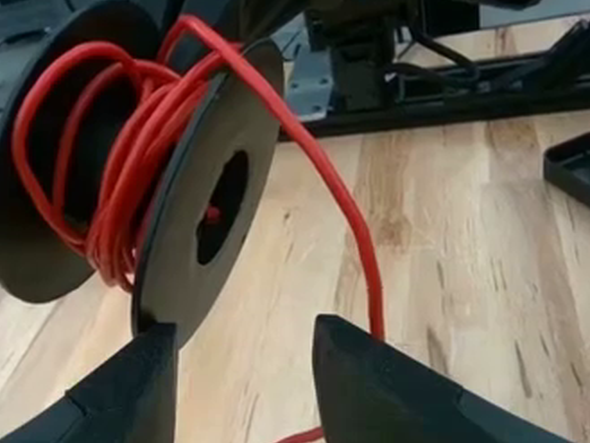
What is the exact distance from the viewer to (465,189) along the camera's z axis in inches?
17.97

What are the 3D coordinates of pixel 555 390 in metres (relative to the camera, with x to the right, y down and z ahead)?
(0.127, 0.085, 0.310)

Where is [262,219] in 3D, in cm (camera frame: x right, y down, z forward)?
(-2.8, -0.1, 47.7)

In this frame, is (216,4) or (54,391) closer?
(216,4)

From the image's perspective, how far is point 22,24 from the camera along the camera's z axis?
9.138 feet

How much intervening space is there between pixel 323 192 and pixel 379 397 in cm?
41.5

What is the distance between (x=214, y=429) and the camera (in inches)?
12.78

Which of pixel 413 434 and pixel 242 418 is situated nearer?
pixel 413 434

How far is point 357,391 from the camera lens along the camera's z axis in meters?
0.085

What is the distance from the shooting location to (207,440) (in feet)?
1.045

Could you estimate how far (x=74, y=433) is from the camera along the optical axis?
0.059 m

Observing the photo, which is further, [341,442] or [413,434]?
[341,442]

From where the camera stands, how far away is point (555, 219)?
41.0 centimetres

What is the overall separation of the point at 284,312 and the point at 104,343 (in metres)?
0.130

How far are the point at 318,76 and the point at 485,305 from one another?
324 mm

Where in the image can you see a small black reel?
(198, 253)

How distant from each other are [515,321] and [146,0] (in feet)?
0.926

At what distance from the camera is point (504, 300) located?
0.363 metres
